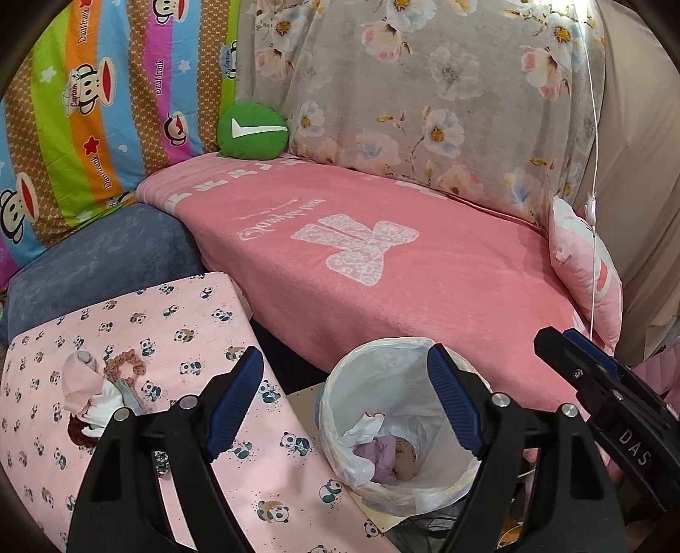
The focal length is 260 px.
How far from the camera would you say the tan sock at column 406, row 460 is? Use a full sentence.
The depth of the tan sock at column 406, row 460 is 386 millimeters.

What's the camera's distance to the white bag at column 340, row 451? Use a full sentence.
As far as I can tell, the white bag at column 340, row 451 is 240 millimeters from the camera.

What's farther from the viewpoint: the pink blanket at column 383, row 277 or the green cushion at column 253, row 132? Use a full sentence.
Of the pink blanket at column 383, row 277 and the green cushion at column 253, row 132, the camera is farther from the green cushion.

